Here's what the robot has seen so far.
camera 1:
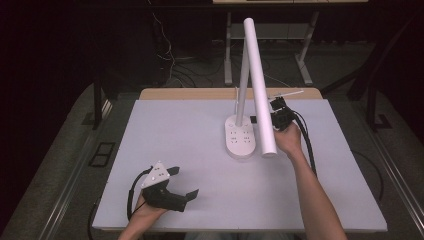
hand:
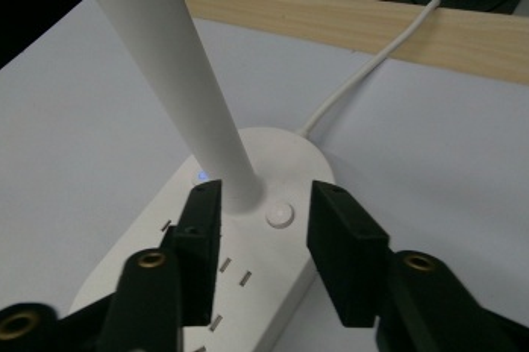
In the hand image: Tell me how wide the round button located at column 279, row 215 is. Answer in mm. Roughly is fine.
14mm

